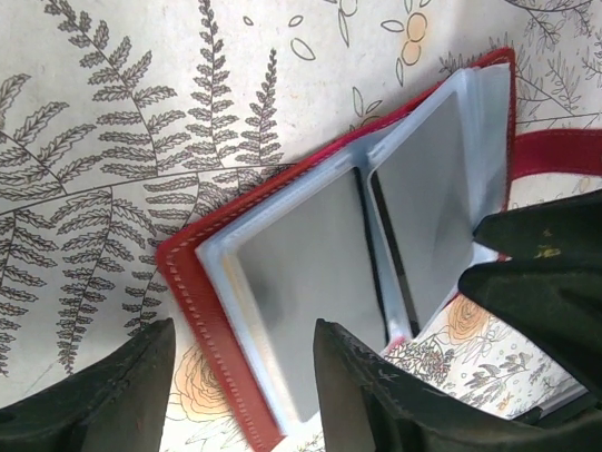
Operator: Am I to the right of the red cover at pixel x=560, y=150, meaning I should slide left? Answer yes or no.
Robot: no
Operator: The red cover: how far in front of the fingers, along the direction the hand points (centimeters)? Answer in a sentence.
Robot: The approach depth from the fingertips to the red cover is about 8.8 centimeters.
